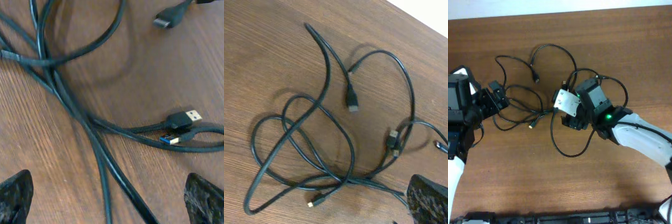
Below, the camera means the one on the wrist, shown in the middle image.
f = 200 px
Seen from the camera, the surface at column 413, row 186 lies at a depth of 9.7 cm.
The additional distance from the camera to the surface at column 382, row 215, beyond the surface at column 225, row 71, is 6.8 cm.
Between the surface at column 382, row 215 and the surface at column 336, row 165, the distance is 12.0 cm.
